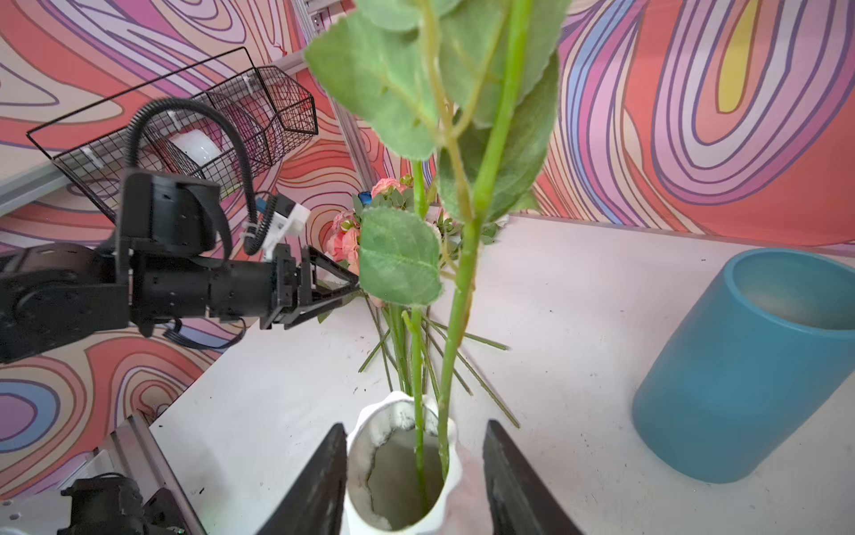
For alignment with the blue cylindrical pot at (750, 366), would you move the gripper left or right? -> right
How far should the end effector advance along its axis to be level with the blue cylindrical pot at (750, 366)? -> 91 mm
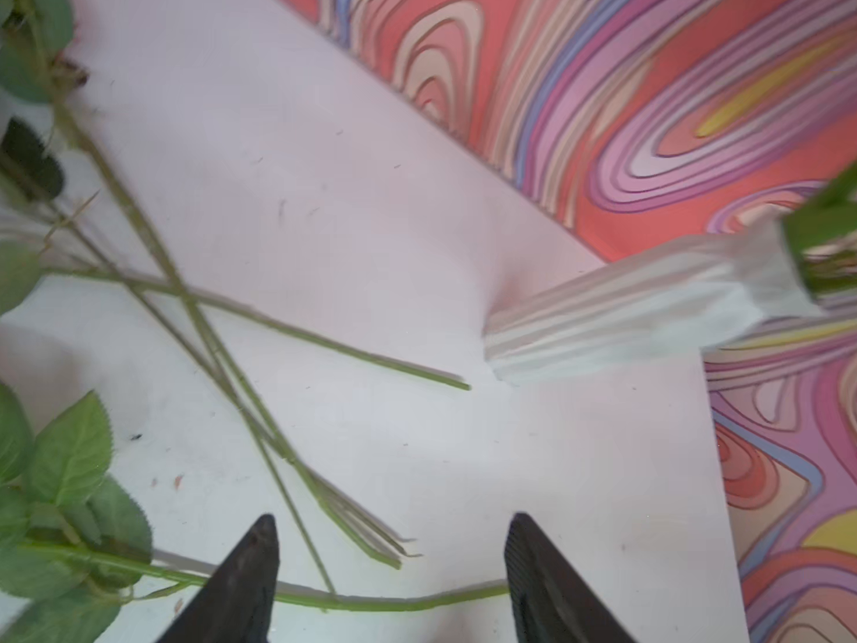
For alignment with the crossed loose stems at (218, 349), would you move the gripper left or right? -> left
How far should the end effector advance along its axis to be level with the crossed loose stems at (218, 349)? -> 168 mm
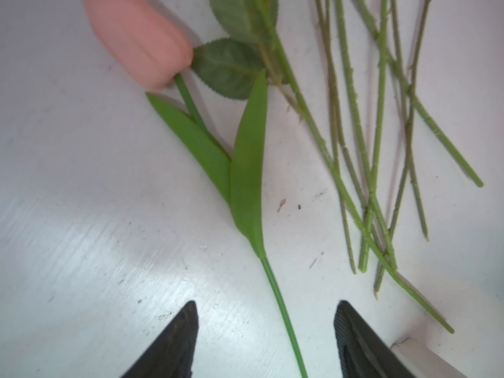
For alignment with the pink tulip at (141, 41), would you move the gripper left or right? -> left
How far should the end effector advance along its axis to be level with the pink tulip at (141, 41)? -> 58 mm
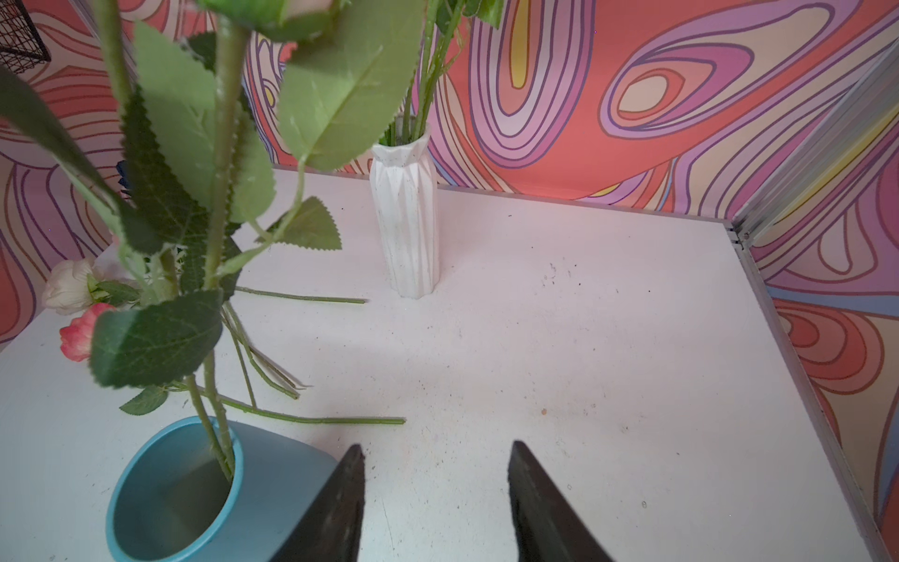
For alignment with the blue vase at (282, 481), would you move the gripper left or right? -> left
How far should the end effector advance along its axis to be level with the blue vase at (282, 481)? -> 74 mm
